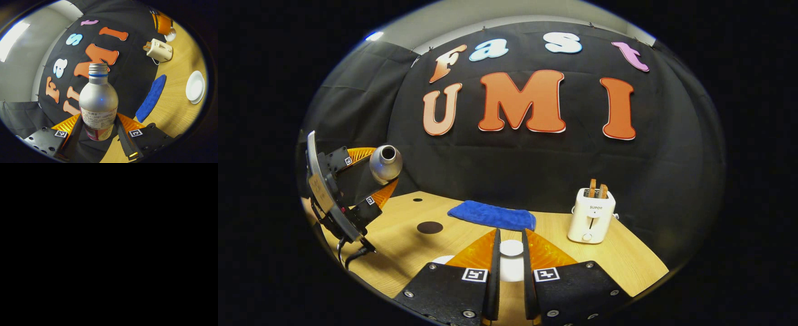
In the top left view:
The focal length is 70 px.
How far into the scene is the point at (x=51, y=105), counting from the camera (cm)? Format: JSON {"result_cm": 63.6}
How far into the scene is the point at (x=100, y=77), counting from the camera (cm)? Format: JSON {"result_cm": 9.3}
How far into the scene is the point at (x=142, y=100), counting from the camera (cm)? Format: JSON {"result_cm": 52.3}
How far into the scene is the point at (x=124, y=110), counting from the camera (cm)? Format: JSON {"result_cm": 52.7}
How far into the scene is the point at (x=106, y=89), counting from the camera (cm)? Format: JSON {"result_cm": 9.6}
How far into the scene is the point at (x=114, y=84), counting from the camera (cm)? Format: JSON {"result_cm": 56.4}
